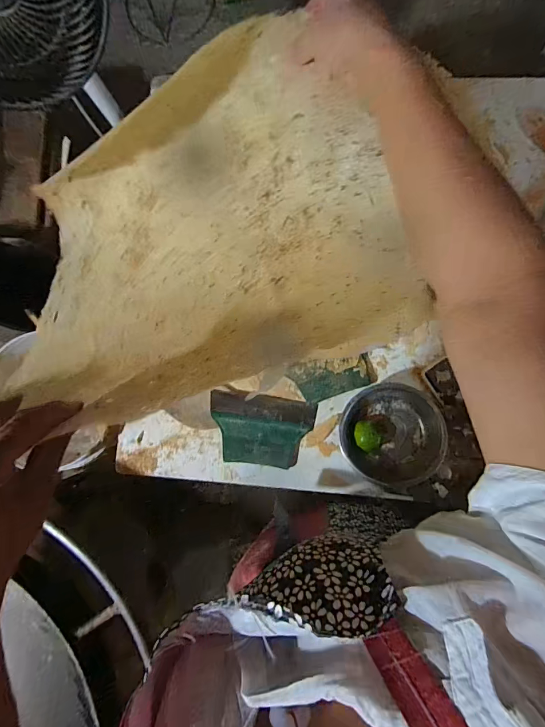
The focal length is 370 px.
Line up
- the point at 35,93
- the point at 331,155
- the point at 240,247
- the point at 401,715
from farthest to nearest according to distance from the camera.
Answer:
the point at 35,93, the point at 240,247, the point at 331,155, the point at 401,715

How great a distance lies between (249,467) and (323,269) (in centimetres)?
42.1

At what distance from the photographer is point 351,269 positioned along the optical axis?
1.244ft

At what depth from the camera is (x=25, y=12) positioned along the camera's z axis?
1.553 feet

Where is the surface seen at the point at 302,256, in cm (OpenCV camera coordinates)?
(3.4, -12.1, 41.5)

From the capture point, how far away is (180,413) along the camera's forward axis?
69.3 cm

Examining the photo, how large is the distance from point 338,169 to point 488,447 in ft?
0.999

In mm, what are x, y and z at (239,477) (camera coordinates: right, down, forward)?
(-61, 212, 681)

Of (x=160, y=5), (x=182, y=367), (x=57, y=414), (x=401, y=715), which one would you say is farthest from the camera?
(x=160, y=5)

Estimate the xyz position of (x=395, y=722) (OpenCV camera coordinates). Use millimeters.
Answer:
(59, 171, 175)

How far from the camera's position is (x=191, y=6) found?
1.494 metres

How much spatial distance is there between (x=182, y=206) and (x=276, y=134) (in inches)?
6.42

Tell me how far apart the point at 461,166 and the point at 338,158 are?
0.146 m

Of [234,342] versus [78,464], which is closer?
[234,342]

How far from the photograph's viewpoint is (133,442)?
0.694 metres

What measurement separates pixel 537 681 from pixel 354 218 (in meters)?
0.371

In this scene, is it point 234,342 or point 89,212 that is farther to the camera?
point 89,212

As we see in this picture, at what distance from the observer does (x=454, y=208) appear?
281 millimetres

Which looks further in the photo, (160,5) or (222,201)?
(160,5)

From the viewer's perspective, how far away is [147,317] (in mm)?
501

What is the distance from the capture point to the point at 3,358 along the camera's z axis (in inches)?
29.70

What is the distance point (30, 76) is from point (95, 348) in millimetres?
396

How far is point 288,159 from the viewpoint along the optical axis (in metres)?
0.406
